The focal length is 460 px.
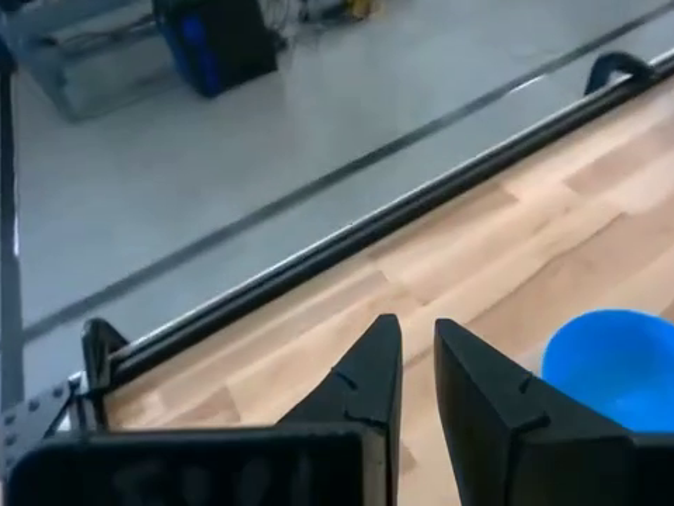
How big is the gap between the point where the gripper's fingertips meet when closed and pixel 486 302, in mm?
321

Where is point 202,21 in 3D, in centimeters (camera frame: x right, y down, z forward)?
(-70.6, -122.7, 249.1)

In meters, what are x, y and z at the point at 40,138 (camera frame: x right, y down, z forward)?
(-1.645, -0.637, 2.684)

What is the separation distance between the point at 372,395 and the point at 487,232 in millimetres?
422

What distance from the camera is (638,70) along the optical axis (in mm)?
555

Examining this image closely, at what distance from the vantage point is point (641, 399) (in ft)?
1.054

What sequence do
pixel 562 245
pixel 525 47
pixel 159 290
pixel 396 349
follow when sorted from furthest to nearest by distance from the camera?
pixel 525 47 > pixel 159 290 > pixel 562 245 > pixel 396 349

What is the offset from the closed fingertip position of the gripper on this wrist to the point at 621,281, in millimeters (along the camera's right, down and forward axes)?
(238, 6, 282)

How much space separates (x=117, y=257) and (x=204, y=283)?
0.444 m

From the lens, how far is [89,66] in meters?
3.236

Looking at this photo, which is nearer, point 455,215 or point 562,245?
point 562,245

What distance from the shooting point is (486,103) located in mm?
2227

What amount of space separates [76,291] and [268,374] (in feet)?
5.497

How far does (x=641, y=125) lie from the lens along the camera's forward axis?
52.0 centimetres

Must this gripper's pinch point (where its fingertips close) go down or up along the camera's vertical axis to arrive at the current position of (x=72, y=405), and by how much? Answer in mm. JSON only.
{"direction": "down", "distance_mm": 109}

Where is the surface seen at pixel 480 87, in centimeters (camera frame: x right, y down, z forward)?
(75.4, -86.3, 232.3)

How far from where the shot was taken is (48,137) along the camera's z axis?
8.796 feet

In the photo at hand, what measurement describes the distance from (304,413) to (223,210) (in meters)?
1.989

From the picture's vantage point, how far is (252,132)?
2375mm

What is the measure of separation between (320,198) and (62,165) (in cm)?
144.5

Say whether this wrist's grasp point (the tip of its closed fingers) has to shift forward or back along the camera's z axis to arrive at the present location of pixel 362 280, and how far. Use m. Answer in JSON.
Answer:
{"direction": "forward", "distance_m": 0.345}

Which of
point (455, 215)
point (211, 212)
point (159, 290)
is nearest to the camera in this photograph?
point (455, 215)

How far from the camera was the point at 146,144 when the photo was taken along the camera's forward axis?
8.063 ft

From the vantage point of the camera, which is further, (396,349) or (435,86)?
(435,86)

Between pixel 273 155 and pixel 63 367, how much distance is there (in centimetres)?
121.3

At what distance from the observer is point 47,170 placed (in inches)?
96.35

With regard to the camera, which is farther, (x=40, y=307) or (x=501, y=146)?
(x=40, y=307)
